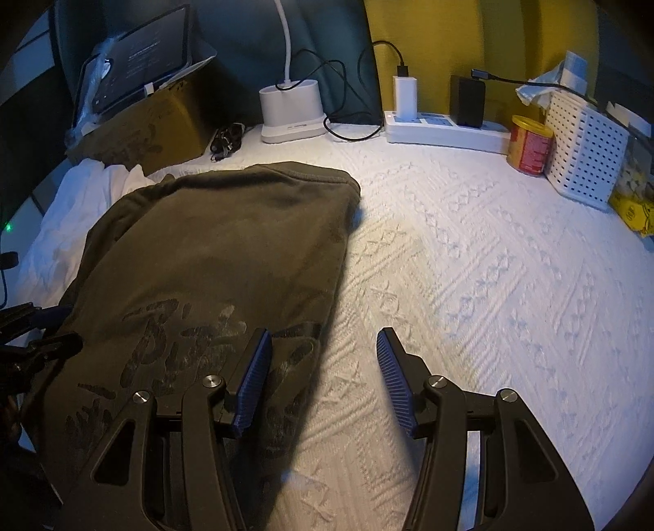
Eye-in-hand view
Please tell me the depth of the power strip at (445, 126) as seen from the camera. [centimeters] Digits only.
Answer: 25.4
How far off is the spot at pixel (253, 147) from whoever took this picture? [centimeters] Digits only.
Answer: 32.6
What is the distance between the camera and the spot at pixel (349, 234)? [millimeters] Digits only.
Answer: 180
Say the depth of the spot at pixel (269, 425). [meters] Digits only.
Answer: 0.094
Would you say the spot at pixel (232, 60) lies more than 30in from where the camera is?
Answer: No
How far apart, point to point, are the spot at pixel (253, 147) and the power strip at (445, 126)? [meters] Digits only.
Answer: 0.263
